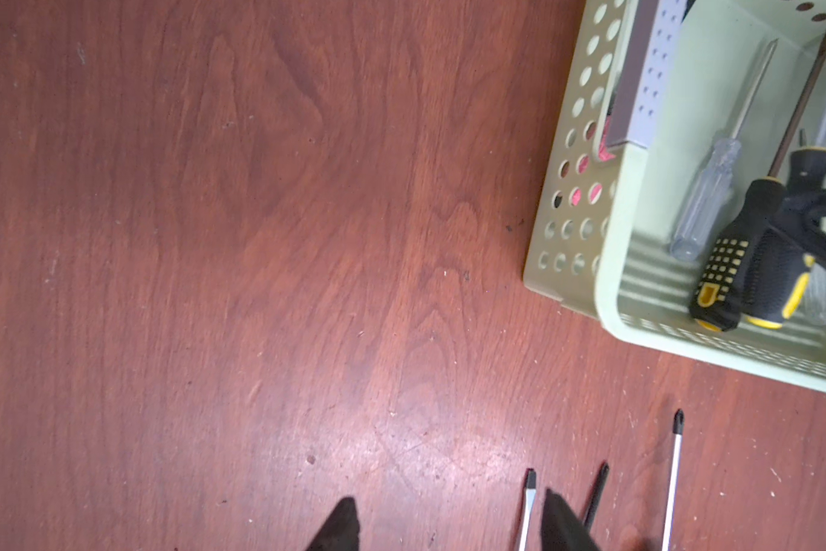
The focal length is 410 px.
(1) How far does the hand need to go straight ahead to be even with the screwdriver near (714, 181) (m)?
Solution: 0.192
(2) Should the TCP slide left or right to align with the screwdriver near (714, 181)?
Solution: right
